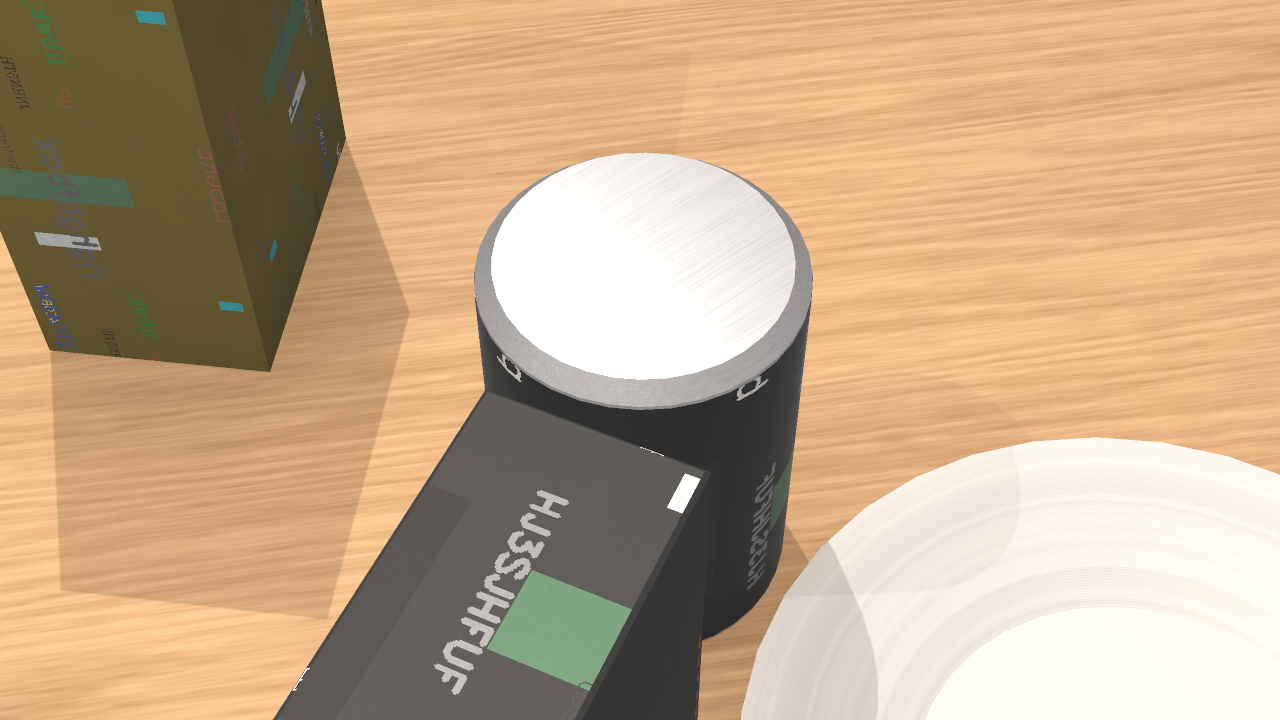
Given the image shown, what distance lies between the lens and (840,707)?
0.421 metres

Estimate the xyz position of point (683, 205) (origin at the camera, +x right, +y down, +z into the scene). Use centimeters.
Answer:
(1.0, -3.4, 39.0)

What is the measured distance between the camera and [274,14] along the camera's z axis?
18.55 inches

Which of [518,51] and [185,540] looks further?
[518,51]

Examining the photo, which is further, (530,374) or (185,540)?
(185,540)

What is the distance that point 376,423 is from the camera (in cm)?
48.9

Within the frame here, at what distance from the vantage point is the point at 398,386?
1.631ft

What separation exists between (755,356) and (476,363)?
0.155 meters

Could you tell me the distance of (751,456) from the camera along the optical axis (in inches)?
15.28

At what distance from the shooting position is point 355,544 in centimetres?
46.4

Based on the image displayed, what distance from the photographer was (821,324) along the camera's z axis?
1.679ft

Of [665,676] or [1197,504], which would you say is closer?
[665,676]

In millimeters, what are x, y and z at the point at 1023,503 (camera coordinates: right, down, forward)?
(99, 37, 454)

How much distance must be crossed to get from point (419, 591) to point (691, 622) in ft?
0.175

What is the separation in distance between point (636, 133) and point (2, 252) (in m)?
0.198

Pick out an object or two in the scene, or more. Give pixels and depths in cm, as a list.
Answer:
- can [661, 334]: 36.6 cm

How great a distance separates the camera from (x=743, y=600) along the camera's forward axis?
438 mm

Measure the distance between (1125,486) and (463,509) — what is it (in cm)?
26.1
